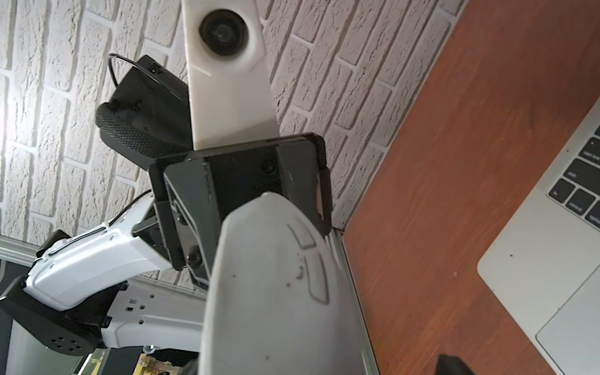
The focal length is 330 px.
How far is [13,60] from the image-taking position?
0.597m

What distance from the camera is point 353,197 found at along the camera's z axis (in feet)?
2.372

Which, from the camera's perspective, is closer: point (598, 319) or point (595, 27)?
point (598, 319)

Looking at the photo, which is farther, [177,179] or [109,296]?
[109,296]

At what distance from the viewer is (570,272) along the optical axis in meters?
0.231

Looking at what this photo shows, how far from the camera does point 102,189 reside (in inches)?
27.19

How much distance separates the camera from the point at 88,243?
0.352 metres

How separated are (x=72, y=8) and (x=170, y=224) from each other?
1.854ft

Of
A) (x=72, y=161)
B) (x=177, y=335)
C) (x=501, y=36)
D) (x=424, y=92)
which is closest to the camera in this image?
(x=501, y=36)

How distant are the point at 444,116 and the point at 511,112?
125mm

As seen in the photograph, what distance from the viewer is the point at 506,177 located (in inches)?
12.62

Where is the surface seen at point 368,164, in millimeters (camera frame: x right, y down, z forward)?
(149, -46, 695)

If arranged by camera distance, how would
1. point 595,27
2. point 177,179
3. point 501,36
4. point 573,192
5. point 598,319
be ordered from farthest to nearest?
point 501,36
point 595,27
point 573,192
point 598,319
point 177,179

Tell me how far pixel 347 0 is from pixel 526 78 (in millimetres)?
354

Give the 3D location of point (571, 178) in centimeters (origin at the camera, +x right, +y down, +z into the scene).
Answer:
(22.4, -0.6, 25.1)

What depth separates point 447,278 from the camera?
1.167 ft

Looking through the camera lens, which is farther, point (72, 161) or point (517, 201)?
point (72, 161)

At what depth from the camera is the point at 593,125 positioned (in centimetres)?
24.8

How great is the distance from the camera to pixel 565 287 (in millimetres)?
231

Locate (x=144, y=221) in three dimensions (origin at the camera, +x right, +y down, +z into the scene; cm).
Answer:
(-14.0, 2.9, 31.1)

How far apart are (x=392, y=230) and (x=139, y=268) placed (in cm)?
34.8

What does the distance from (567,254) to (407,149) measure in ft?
1.051

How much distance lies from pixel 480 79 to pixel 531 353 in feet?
1.020
